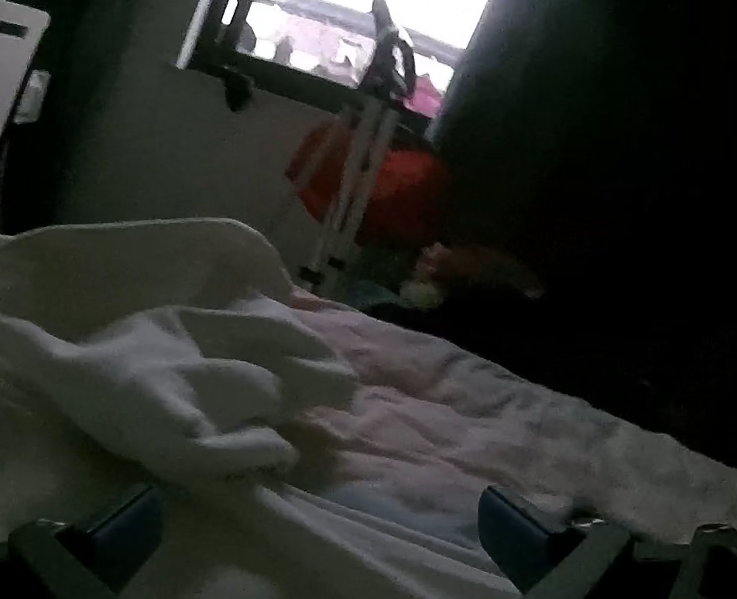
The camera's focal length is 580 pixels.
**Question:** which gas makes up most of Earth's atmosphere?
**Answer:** nitrogen

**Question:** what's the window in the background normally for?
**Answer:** It lets light and air into the room.

**Question:** Estimate the camera's range to the point near (100, 371). Roughly is fine.
**Answer:** 27 cm

**Question:** Who's closer to the camera, the point at (329, 597) or the bed near (512, 426)?
**Answer:** the point at (329, 597)

**Question:** Let me know the depth of the point at (433, 379). Roughly is fine.
**Answer:** 63 cm

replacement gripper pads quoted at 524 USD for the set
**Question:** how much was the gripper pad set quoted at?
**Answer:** 524 USD

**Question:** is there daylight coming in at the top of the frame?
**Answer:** Yes, bright light is coming in through a window there.

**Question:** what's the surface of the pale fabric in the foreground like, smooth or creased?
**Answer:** creased and rumpled

